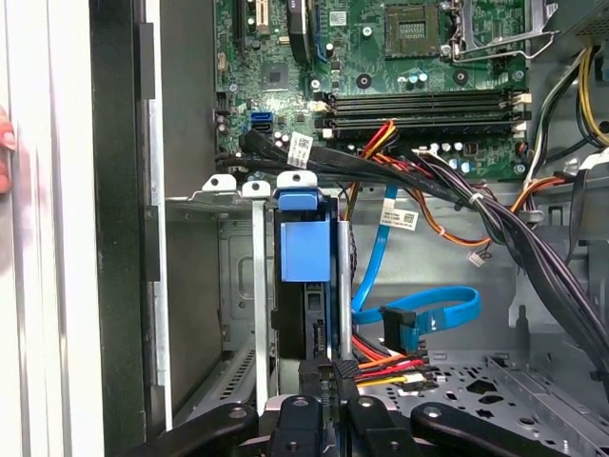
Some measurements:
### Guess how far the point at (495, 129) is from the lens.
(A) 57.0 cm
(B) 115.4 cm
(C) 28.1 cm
(C)

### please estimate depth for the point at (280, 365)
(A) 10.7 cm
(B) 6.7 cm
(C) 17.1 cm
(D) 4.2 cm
(C)

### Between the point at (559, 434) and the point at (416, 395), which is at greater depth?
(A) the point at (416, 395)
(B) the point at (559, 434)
(A)

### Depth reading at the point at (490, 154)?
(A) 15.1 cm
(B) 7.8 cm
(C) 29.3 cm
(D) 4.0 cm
(C)

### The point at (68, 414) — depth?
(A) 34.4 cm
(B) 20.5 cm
(A)

